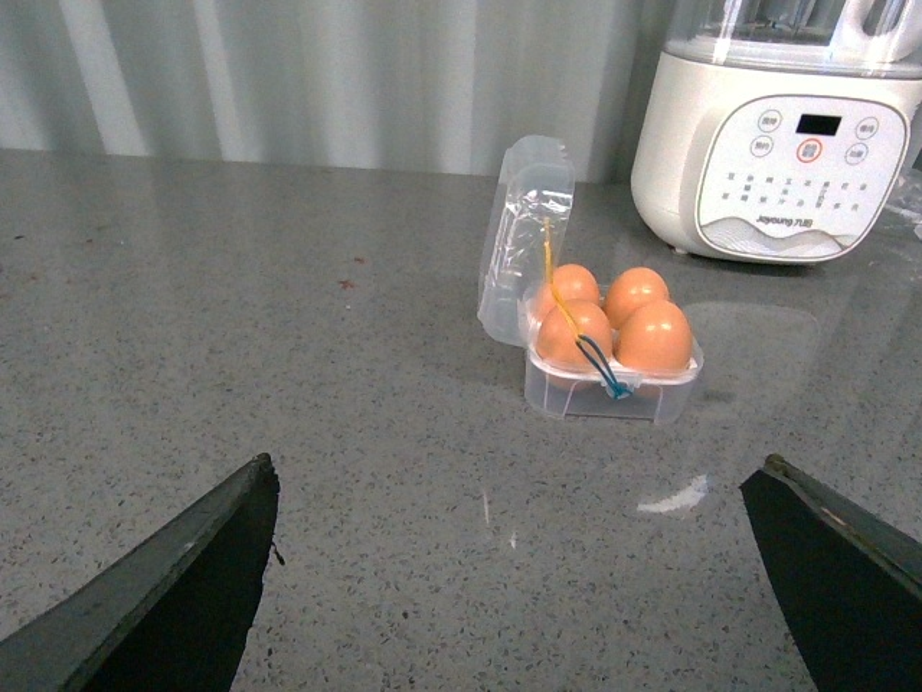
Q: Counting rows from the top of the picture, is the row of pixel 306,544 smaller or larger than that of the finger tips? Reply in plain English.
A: The row number is larger for pixel 306,544.
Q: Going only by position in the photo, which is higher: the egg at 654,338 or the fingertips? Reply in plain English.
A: The egg at 654,338 is higher in the photo.
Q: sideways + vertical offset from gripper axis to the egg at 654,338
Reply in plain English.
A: The in-plane displacement from the gripper axis to the egg at 654,338 amounts to 9.7 cm to the right and 7.9 cm down.
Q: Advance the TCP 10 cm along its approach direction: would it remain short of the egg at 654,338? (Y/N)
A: Y
